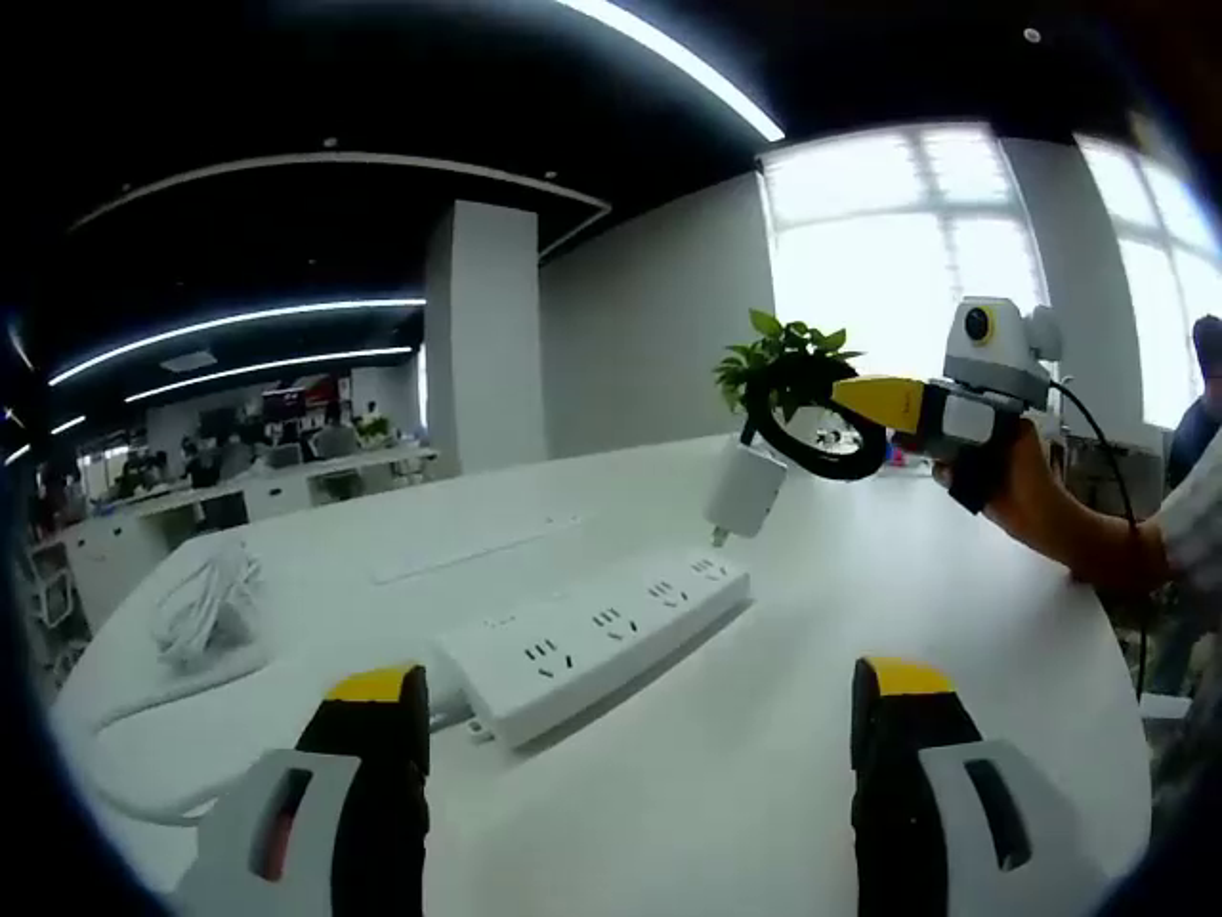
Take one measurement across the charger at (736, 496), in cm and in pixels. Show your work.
Real size ≈ 3.5 cm
Edge pixels: (712, 487), (771, 510)
Size in pixels = √((771 - 712)² + (510 - 487)²) = 63 px
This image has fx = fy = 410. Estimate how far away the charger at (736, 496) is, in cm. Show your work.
Distance = focal length · real size / size in pixels = 410 · 3.5 / 63 = 22.8 cm
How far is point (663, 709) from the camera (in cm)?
17.5
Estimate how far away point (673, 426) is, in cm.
286.5
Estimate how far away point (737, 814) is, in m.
0.11
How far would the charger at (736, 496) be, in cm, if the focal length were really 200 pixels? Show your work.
Distance = focal length · real size / size in pixels = 200 · 3.5 / 63 = 11.1 cm
